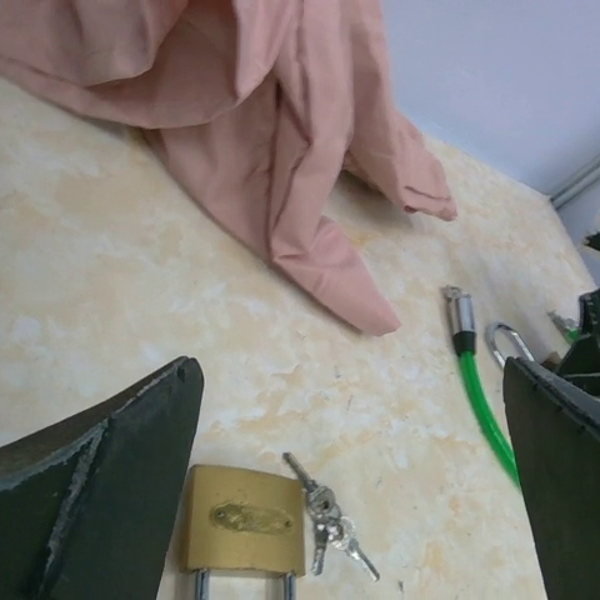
**Moving forward 0.8 centimeters along where it's aimed, does the hand stay short of the brass padlock? Answer yes or no.**
Yes

**The gripper needs to line up with the brass padlock; what side-to-side move does that take? Round it.**
The horizontal offset in the image from the tool tip to the brass padlock is 6 centimeters to the left.

